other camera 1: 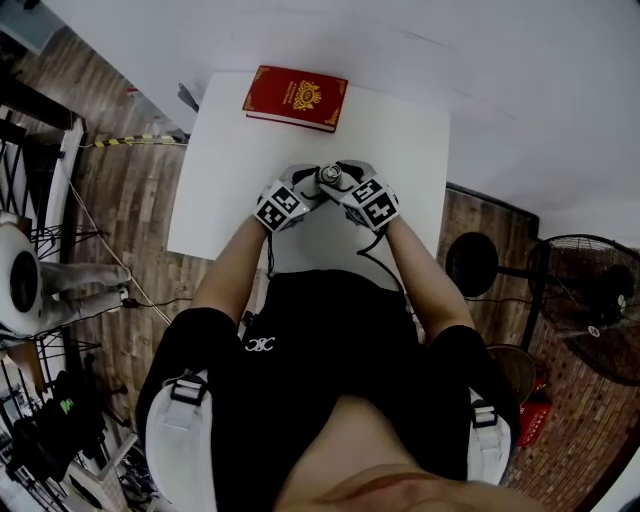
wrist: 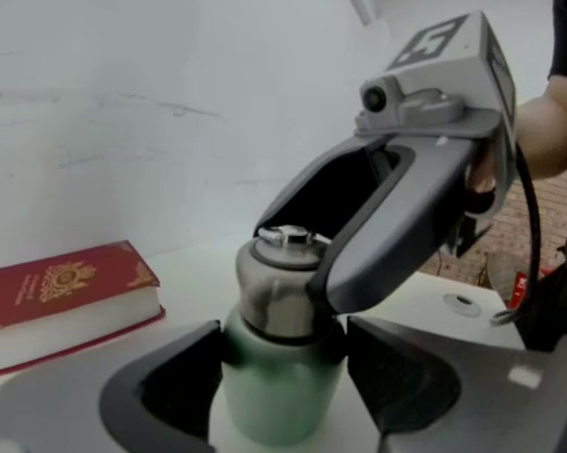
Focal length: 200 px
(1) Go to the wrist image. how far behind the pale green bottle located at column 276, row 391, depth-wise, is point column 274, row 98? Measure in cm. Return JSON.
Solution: {"estimate_cm": 45}
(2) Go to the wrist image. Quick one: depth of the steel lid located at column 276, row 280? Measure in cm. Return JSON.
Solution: {"estimate_cm": 9}
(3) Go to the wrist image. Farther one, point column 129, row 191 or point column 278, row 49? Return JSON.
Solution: {"estimate": "point column 278, row 49"}
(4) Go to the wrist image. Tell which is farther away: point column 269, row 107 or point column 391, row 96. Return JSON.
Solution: {"estimate": "point column 269, row 107"}
